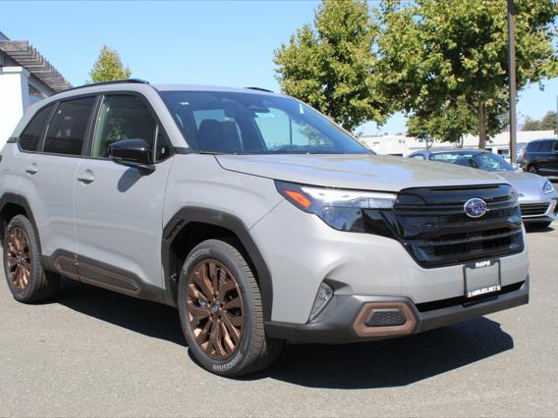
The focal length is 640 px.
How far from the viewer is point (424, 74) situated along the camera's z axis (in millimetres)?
19851

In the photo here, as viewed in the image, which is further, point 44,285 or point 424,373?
point 44,285

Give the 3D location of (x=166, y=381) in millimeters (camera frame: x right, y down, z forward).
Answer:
(-675, 1035, 3857)

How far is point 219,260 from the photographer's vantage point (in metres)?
3.77

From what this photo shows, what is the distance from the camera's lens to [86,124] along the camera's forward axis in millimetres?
5144

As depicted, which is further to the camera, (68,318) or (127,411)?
(68,318)

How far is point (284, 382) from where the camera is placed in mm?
3841

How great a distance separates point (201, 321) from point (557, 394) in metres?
2.12

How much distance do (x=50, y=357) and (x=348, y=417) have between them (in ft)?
7.04

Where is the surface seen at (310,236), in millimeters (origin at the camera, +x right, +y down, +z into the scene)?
(165, 145, 3334)

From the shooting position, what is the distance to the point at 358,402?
3526 mm

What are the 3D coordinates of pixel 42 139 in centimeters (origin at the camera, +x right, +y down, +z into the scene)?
(-211, -62, 571)

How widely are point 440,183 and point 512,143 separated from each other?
1454 cm

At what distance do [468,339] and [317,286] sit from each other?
6.21ft

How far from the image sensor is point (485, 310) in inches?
146

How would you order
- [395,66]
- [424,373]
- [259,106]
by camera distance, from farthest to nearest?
[395,66] > [259,106] > [424,373]

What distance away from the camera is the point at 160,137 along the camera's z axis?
4.36m

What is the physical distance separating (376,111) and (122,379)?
2688 centimetres

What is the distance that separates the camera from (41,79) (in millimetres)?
23205

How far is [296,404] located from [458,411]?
33.6 inches

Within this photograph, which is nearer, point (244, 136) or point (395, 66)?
point (244, 136)

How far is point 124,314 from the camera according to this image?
18.2 ft

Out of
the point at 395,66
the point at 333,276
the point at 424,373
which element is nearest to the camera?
the point at 333,276
